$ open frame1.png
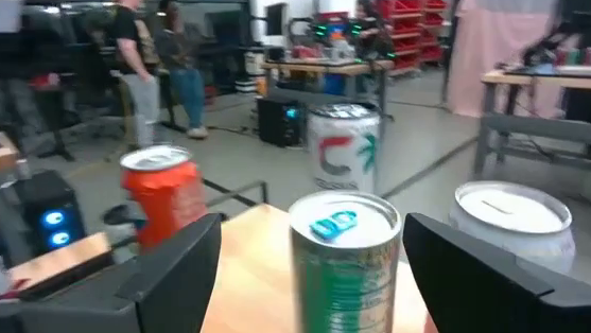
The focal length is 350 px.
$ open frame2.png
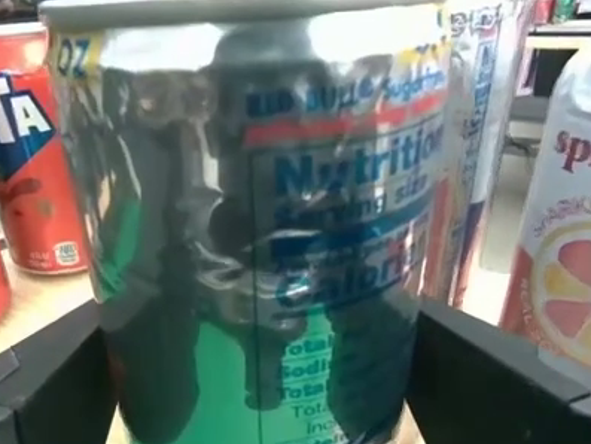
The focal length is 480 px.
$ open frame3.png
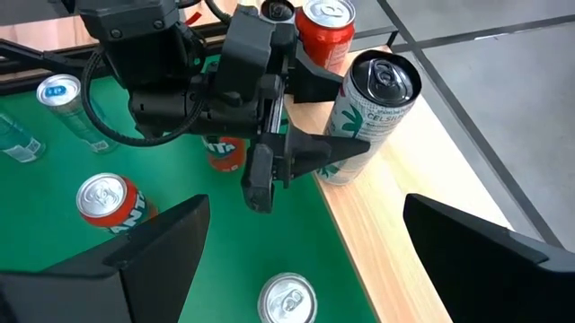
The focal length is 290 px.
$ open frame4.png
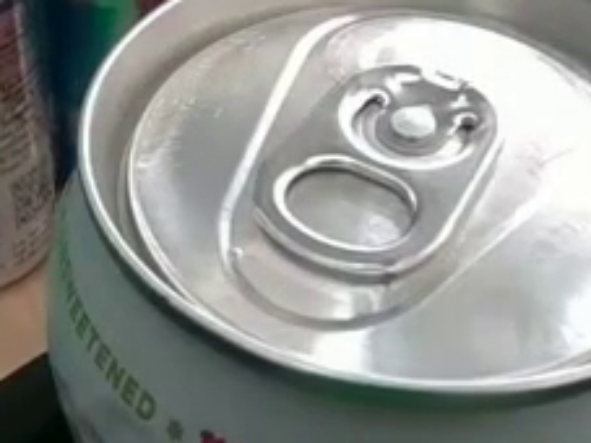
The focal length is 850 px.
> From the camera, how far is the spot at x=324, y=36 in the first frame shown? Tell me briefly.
Approximately 12 ft.
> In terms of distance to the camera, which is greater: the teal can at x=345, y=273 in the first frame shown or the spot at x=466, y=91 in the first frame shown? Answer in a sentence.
That would be the spot at x=466, y=91 in the first frame shown.
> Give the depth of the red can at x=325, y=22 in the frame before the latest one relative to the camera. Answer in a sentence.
The camera is 1 ft from the red can at x=325, y=22 in the frame before the latest one.
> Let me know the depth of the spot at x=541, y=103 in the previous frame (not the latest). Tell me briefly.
Maybe 6 ft.
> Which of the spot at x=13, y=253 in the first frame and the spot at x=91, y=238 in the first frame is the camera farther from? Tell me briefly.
Probably the spot at x=13, y=253 in the first frame.
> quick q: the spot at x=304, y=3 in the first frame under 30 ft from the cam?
Yes.
